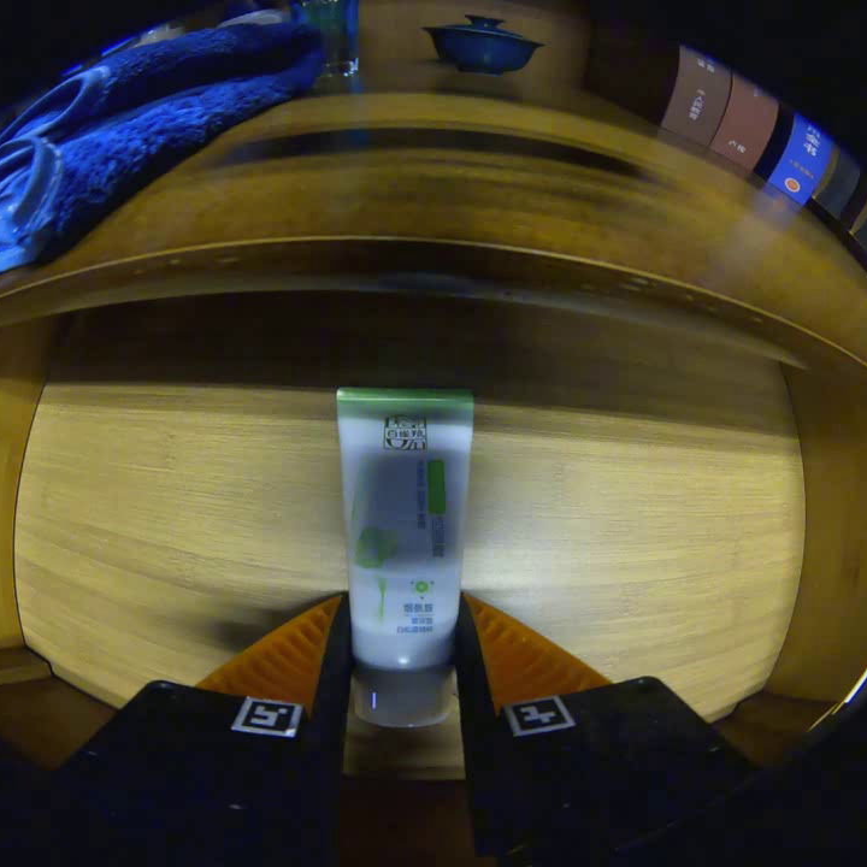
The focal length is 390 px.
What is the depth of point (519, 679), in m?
0.082
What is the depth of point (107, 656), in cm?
14.6
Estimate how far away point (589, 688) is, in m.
0.073
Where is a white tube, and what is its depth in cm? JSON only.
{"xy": [403, 518], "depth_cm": 11.4}
